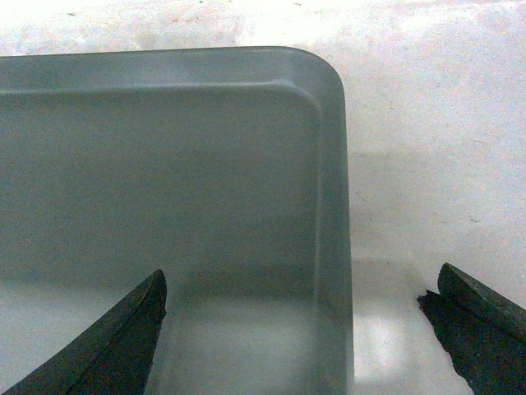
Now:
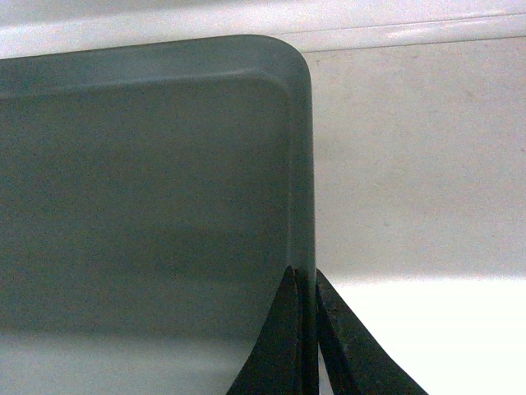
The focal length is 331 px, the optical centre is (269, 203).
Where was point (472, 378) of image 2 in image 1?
out of view
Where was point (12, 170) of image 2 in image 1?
out of view
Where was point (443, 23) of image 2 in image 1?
out of view
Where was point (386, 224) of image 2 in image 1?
[465, 209]
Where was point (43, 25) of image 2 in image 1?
out of view
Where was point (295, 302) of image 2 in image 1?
on the gripper
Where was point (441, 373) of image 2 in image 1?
out of view
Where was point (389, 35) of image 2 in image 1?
out of view
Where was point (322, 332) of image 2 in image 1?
on the gripper
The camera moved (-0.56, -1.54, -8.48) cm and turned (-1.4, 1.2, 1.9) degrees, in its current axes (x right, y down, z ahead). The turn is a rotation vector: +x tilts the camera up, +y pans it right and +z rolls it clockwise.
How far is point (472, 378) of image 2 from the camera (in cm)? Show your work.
Same point in image 1: out of view, so can't triangulate
Depth ≈ 15.3 cm
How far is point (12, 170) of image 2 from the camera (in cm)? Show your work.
Same point in image 1: out of view, so can't triangulate
Depth ≈ 15.5 cm
